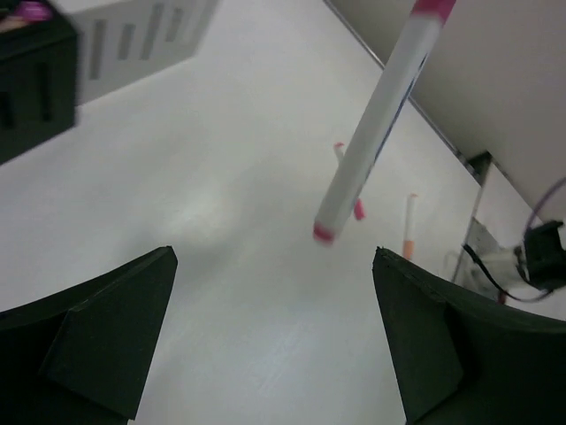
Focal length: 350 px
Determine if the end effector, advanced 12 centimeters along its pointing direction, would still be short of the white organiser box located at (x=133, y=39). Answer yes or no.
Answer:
yes
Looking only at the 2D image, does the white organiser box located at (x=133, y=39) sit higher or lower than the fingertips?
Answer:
higher
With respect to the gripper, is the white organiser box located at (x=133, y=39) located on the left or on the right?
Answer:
left
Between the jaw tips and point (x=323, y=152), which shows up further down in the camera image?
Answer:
the jaw tips
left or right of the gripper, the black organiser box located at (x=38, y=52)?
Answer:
left
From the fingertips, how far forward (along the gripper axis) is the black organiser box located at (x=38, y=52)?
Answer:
approximately 15.4 centimeters
